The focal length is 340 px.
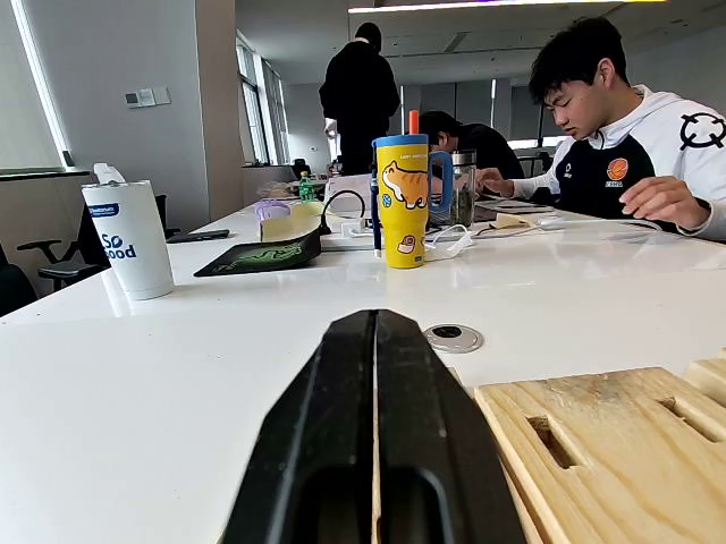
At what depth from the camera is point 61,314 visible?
1.571ft

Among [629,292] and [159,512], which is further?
[629,292]

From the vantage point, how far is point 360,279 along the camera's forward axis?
0.540 meters

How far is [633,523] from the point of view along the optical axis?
0.453 ft

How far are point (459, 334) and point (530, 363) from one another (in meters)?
0.069

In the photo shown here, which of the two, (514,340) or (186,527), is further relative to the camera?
(514,340)

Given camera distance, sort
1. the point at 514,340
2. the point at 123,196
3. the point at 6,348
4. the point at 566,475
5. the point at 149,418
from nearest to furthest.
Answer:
the point at 566,475, the point at 149,418, the point at 514,340, the point at 6,348, the point at 123,196

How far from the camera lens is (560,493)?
0.152 m

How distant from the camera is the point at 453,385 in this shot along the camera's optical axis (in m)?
0.068

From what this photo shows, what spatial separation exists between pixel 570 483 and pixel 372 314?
0.445 feet

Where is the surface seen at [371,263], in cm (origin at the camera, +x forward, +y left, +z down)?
(62.6, -0.2, -6.2)

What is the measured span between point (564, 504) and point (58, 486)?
0.902 feet

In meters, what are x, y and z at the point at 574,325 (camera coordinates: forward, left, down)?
(0.348, -0.205, 0.029)

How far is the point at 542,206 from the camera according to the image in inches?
42.23

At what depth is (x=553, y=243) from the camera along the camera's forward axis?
0.667 metres

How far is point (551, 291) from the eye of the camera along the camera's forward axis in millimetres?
438

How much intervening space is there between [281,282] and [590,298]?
427 millimetres

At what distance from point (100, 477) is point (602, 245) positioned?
742mm

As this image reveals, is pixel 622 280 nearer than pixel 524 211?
Yes

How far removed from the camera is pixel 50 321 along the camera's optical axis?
458mm

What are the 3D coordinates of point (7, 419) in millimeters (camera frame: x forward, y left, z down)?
(263, 284, 96)

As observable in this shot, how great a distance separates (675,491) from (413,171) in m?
0.475

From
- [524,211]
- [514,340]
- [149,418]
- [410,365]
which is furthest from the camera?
[524,211]
